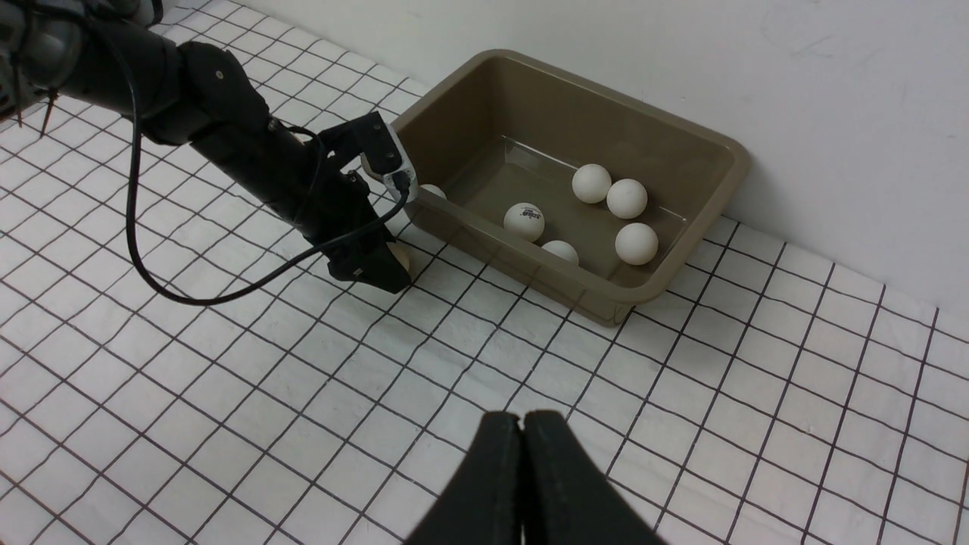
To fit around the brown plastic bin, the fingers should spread 9 inches.
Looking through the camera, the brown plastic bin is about 31 inches away.
